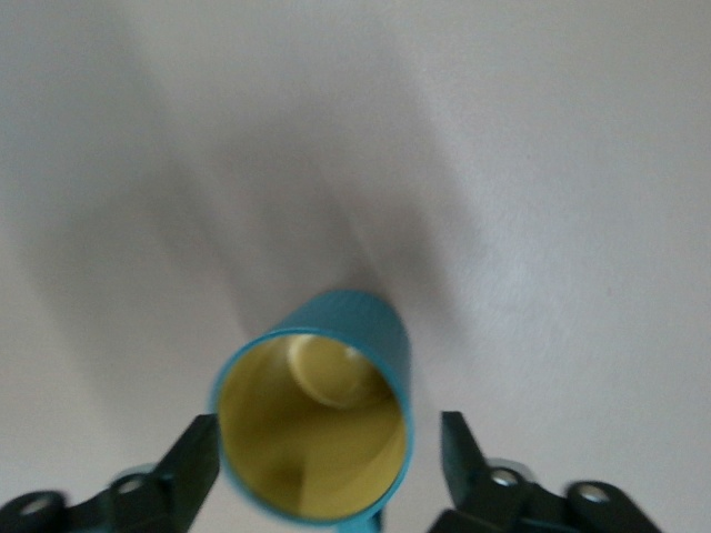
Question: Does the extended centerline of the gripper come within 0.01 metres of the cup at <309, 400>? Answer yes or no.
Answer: no

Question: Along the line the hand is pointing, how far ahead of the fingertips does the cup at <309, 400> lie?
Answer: 7.5 centimetres

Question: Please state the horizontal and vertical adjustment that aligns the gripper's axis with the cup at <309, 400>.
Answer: left: 1.6 centimetres, then down: 2.3 centimetres

